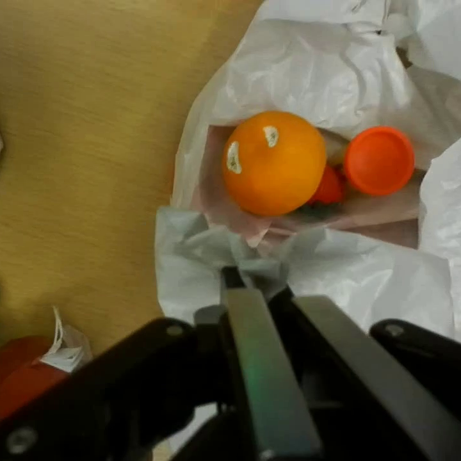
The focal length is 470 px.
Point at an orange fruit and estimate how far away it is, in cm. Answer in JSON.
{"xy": [273, 164], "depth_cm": 31.8}
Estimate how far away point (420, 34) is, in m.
0.346
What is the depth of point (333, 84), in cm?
37.4
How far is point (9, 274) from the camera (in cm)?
39.0
